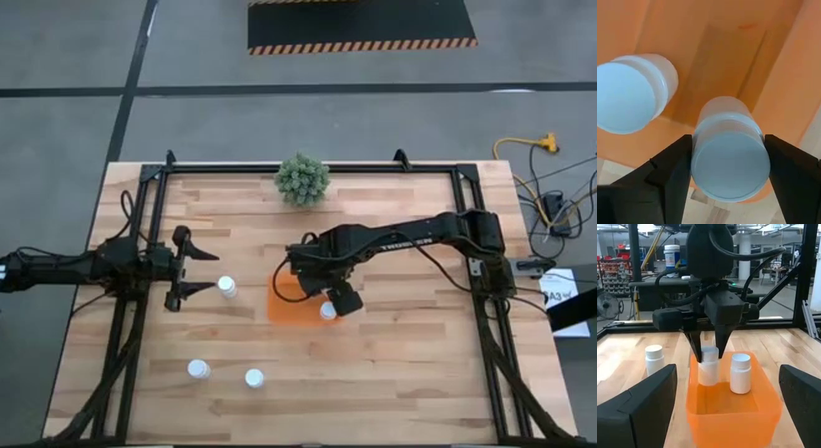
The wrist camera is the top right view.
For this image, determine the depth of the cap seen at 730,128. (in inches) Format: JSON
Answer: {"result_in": 3.8}
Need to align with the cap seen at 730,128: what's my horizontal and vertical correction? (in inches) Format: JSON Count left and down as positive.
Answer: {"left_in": 0.1, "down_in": -0.6}
